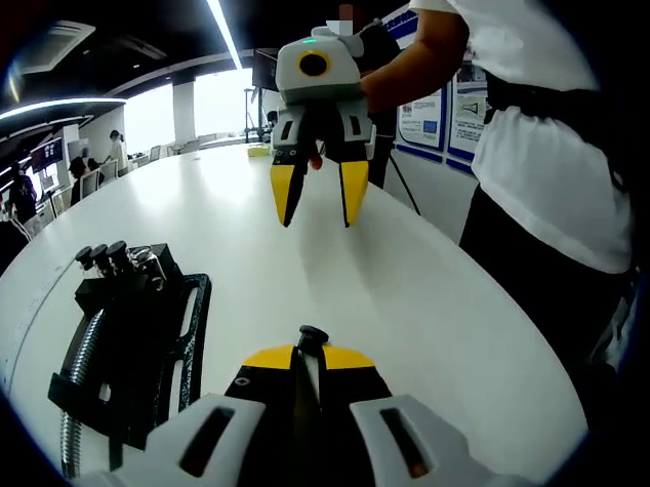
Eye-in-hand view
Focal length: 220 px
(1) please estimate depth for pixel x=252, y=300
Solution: Approximately 6.1 in.
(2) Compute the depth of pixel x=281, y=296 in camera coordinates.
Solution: Approximately 6.4 in.
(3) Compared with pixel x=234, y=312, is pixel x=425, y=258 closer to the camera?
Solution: No.
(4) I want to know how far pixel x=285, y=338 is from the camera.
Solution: Approximately 5.0 in.
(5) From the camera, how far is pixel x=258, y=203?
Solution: Approximately 13.1 in.
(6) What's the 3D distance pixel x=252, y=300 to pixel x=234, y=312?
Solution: Approximately 0.7 in.
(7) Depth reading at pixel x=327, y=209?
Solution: Approximately 12.5 in.
